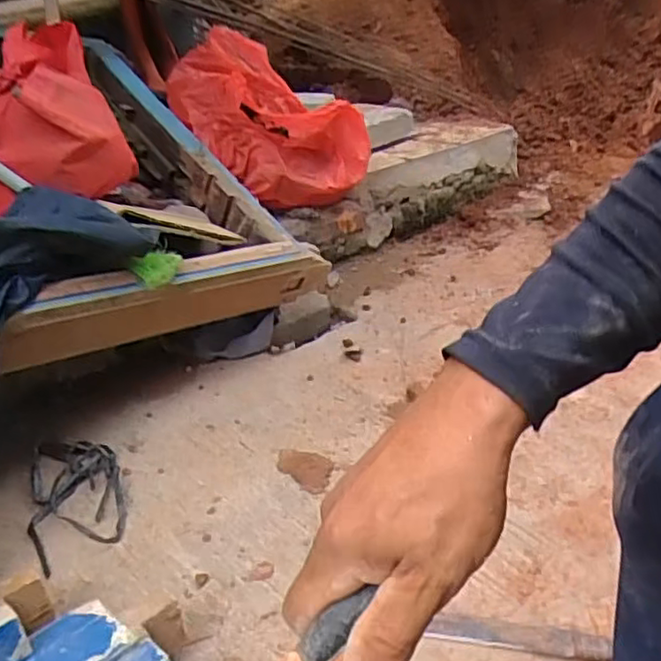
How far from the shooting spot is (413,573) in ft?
0.93

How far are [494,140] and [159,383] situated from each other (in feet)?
4.85

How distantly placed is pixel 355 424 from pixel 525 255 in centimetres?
87.5

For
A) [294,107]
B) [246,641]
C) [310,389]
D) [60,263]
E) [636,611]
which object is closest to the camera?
[636,611]

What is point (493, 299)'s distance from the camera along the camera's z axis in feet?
4.77

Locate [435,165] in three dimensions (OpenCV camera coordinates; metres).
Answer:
(0.296, -0.465, 1.836)

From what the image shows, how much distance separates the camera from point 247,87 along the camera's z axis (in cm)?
136.4

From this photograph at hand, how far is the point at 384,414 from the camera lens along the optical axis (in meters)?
1.04

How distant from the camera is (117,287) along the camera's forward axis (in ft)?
3.03

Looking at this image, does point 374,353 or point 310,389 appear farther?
point 374,353

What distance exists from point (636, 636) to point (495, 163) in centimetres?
193.6

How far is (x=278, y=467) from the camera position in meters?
0.92

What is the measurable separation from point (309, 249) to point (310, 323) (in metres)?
0.17

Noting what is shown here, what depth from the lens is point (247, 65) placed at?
1.41 metres

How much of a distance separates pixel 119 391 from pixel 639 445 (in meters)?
0.98

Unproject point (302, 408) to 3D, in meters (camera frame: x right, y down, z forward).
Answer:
(-0.045, 0.126, 1.049)

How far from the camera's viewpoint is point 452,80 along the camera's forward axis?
250.7 cm

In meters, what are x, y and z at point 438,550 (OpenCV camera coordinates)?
(0.047, 0.094, 0.281)

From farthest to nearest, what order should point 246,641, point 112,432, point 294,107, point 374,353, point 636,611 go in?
1. point 294,107
2. point 374,353
3. point 112,432
4. point 246,641
5. point 636,611

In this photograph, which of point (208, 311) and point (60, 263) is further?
point (208, 311)

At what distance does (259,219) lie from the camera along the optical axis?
1.18 meters

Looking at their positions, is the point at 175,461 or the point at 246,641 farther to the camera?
the point at 175,461

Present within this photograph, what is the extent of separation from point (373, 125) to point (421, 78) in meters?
0.77
